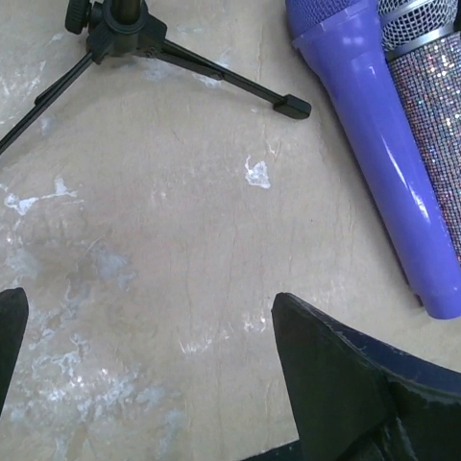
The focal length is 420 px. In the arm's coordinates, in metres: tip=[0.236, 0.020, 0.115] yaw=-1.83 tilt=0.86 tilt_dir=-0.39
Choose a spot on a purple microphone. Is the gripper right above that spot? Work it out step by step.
Purple microphone: at (376, 144)
Spot straight below the gripper: (130, 274)
Offset right in the picture ~ 0.145 m
Offset up in the picture ~ 0.080 m
Picture right, in the arm's axes = (cos(yaw), sin(yaw)) = (cos(-1.83), sin(-1.83)) = (-0.256, -0.967)
Picture up, in the arm's axes = (-sin(yaw), cos(yaw)) = (0.967, -0.256)
Move = offset right * picture right + offset up * picture up = 0.145 * (-0.256, -0.967) + 0.080 * (0.967, -0.256) = (0.040, -0.161) m
Target = tip + move = (0.236, 0.020) + (0.040, -0.161) = (0.276, -0.141) m
Length of the move = sqrt(0.040**2 + (-0.161)**2) = 0.166 m
Lined up (within 0.02 m)? 0.166 >= 0.02, so no
